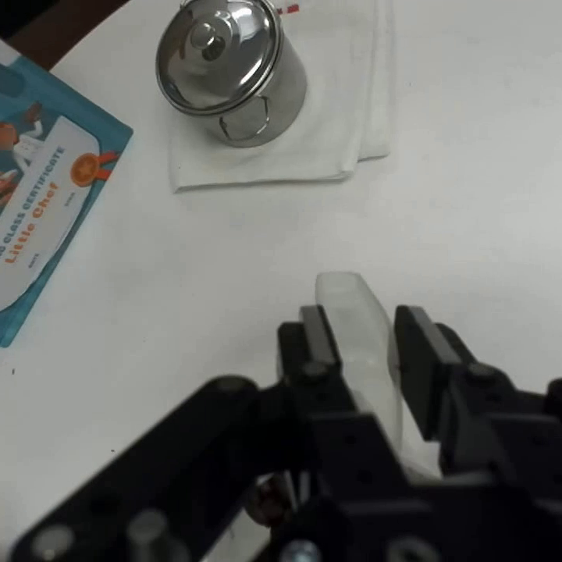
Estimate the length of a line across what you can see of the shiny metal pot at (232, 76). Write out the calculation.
True size ≈ 10.7 cm
Opposite edges: (157, 73), (304, 73)
Apparent size = 304 - 157 = 147 px
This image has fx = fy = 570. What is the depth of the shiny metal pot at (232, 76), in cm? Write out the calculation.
Depth = focal length * true size / apparent size = 570 * 10.7 / 147 = 41.5 cm
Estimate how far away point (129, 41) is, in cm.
55.1
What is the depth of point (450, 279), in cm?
38.1
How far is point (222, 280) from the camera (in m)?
0.45
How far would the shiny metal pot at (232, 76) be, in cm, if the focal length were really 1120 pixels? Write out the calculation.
Depth = focal length * true size / apparent size = 1120 * 10.7 / 147 = 81.5 cm
